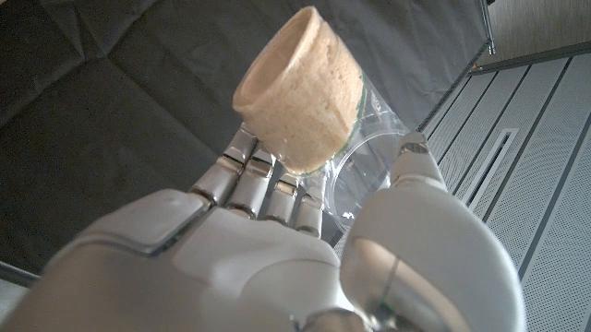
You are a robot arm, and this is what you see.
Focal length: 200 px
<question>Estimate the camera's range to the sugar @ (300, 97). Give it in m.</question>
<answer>0.082m.</answer>
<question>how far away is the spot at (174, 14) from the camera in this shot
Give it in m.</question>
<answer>0.419m.</answer>
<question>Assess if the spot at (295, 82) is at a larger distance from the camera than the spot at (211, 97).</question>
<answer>No.</answer>
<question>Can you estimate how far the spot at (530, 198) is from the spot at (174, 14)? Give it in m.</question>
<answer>1.685m.</answer>
